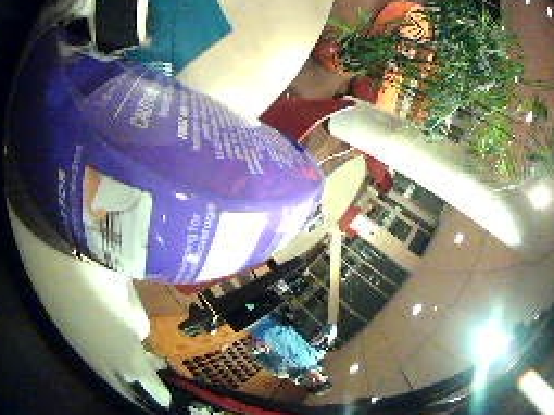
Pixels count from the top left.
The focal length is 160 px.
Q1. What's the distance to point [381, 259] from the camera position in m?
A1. 4.62

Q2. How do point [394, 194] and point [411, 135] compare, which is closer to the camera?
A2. point [411, 135]

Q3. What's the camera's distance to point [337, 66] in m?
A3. 0.86

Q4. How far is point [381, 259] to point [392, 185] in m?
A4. 2.37

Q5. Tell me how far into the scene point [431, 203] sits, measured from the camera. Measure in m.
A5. 3.81

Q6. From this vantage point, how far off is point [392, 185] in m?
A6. 4.31

